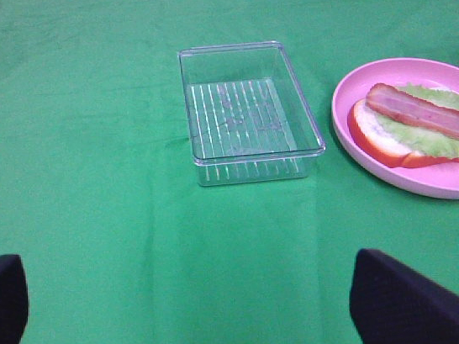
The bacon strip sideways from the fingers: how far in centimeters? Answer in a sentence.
I'd say 25.0 centimeters right.
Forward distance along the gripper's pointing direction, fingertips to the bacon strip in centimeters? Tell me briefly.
Still 35.7 centimeters.
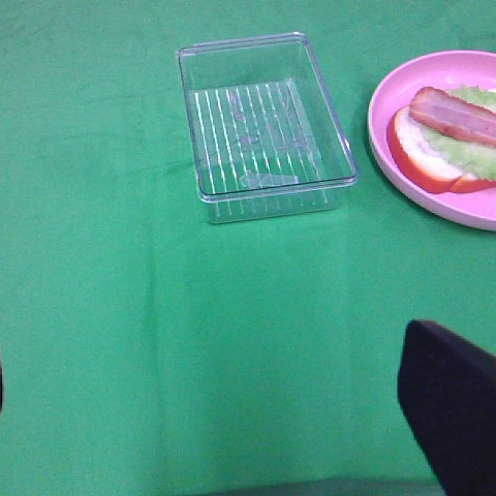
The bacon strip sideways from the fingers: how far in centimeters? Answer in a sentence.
I'd say 24.5 centimeters right.
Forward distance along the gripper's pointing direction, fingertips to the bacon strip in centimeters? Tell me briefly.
Still 37.2 centimeters.
